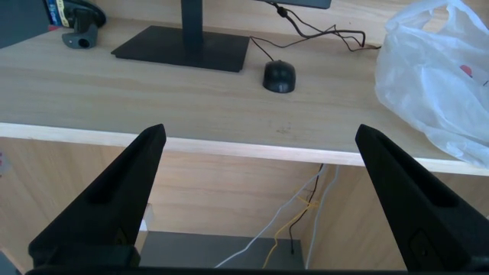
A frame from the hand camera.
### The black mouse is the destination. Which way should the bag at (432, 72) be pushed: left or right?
left

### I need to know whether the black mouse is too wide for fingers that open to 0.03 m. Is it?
yes

